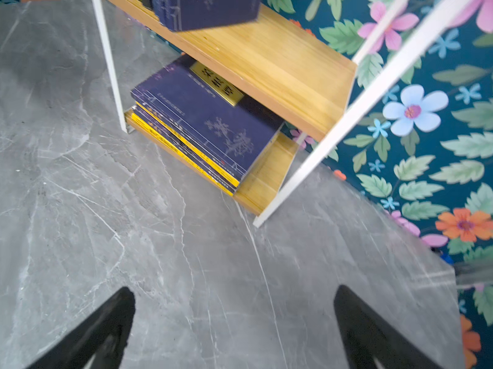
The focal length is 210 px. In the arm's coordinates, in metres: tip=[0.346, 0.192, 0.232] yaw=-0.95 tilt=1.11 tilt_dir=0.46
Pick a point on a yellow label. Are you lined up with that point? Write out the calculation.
Yellow label: pixel (230, 93)
Spot straight below the gripper: (178, 322)
Gap right in the image ≈ 0.030 m
Gap up in the image ≈ 0.293 m
Image right, in the arm's axes = (cos(yaw), sin(yaw)) = (cos(-0.95), sin(-0.95)) = (0.582, -0.813)
Image up, in the arm's axes = (-sin(yaw), cos(yaw)) = (0.813, 0.582)
Move = gap right · image right + gap up · image up = 0.030 · (0.582, -0.813) + 0.293 · (0.813, 0.582) = (0.256, 0.146) m
Target = tip + move = (0.346, 0.192) + (0.256, 0.146) = (0.602, 0.338) m
Length of the move = √(0.256² + 0.146²) = 0.295 m
Lined up (within 0.02 m)? 0.295 ≥ 0.02, so no
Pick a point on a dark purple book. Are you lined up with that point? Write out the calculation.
Dark purple book: pixel (191, 14)
Spot straight below the gripper: (178, 322)
Gap right in the image ≈ -0.044 m (as if seen from straight overhead; perspective puts the point's pixel right of the landing spot)
Gap up in the image ≈ 0.232 m
Image right, in the arm's axes = (cos(yaw), sin(yaw)) = (cos(-0.95), sin(-0.95)) = (0.582, -0.813)
Image up, in the arm's axes = (-sin(yaw), cos(yaw)) = (0.813, 0.582)
Move = gap right · image right + gap up · image up = -0.044 · (0.582, -0.813) + 0.232 · (0.813, 0.582) = (0.163, 0.171) m
Target = tip + move = (0.346, 0.192) + (0.163, 0.171) = (0.509, 0.363) m
Length of the move = √(0.163² + 0.171²) = 0.236 m
Lined up (within 0.02 m)? 0.236 ≥ 0.02, so no
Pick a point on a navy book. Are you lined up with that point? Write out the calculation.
Navy book: pixel (226, 126)
Spot straight below the gripper: (178, 322)
Gap right in the image ≈ 0.028 m
Gap up in the image ≈ 0.231 m
Image right, in the arm's axes = (cos(yaw), sin(yaw)) = (cos(-0.95), sin(-0.95)) = (0.582, -0.813)
Image up, in the arm's axes = (-sin(yaw), cos(yaw)) = (0.813, 0.582)
Move = gap right · image right + gap up · image up = 0.028 · (0.582, -0.813) + 0.231 · (0.813, 0.582) = (0.204, 0.112) m
Target = tip + move = (0.346, 0.192) + (0.204, 0.112) = (0.550, 0.304) m
Length of the move = √(0.204² + 0.112²) = 0.233 m
Lined up (within 0.02 m)? 0.233 ≥ 0.02, so no
